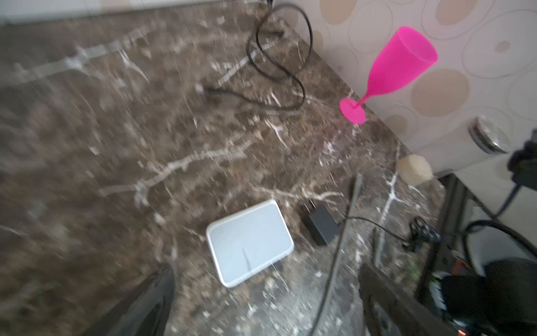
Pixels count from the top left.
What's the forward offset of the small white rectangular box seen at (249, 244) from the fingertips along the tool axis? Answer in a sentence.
In the pointing direction, the distance still to close between the jaws and the small white rectangular box seen at (249, 244) is 11.3 centimetres.
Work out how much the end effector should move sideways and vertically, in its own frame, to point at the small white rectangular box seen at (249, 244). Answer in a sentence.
The sideways and vertical offset from the gripper's axis to the small white rectangular box seen at (249, 244) is 1.8 centimetres left and 10.1 centimetres down.
